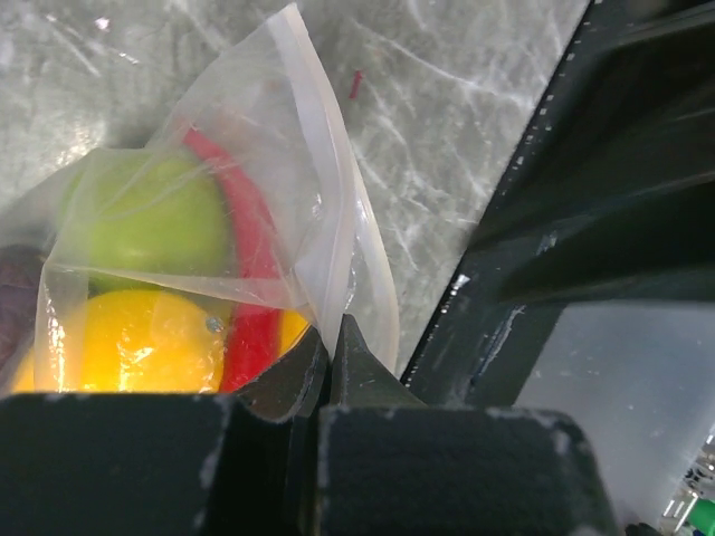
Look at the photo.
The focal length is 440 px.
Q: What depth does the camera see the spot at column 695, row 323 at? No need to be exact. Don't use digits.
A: four hundred seventy-four millimetres
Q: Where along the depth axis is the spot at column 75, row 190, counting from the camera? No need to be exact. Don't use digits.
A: two hundred fourteen millimetres
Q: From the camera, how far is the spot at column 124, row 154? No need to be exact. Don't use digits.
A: two hundred twenty millimetres
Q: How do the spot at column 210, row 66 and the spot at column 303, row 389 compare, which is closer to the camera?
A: the spot at column 303, row 389
